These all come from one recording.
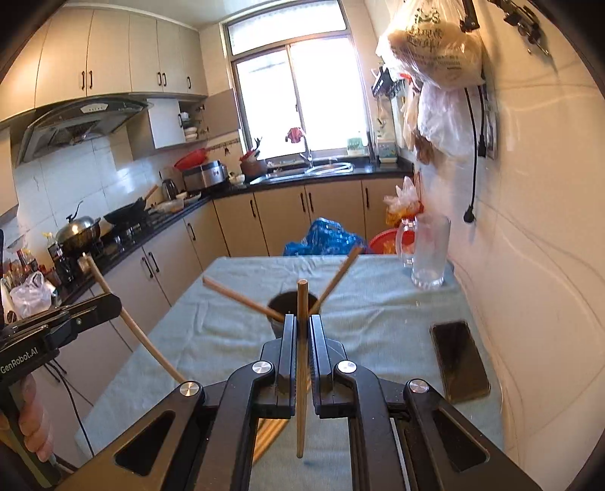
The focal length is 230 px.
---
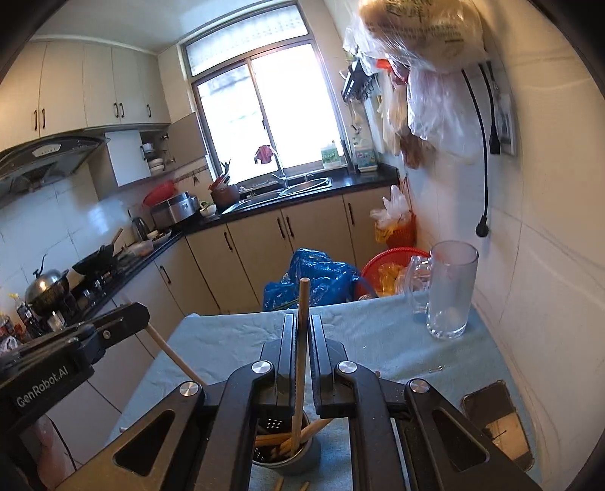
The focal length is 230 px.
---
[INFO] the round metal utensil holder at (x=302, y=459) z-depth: 176 millimetres.
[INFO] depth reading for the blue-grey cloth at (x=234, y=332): 496 millimetres.
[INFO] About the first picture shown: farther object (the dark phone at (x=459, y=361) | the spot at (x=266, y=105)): The spot at (x=266, y=105).
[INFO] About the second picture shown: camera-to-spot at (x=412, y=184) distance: 954 millimetres.
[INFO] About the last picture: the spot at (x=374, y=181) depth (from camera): 1198 millimetres.
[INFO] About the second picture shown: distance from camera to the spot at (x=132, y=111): 1117 millimetres.
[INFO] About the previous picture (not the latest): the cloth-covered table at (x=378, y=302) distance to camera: 457 millimetres.
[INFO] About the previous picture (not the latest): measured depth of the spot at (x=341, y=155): 1835 millimetres.
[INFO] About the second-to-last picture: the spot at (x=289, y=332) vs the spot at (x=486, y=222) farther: The spot at (x=486, y=222).
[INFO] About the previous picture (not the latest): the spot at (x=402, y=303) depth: 438 millimetres.
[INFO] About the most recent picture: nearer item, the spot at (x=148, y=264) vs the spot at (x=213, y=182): The spot at (x=148, y=264).
